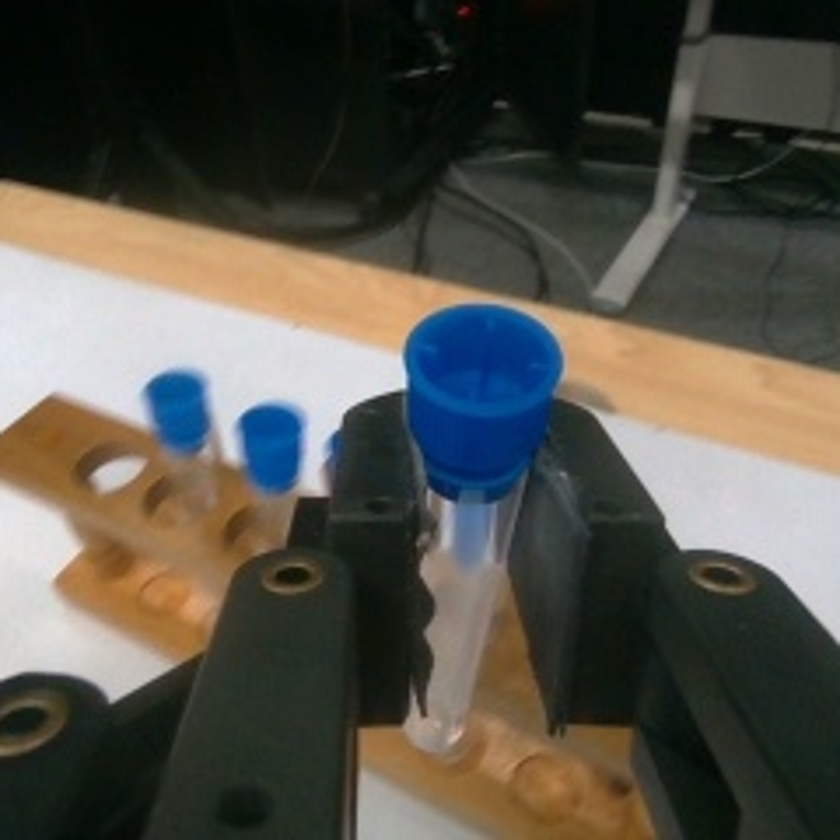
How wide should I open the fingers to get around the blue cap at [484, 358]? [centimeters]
roughly 1.4 cm
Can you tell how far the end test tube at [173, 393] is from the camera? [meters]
roughly 0.197 m
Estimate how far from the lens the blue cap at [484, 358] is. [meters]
roughly 0.076 m
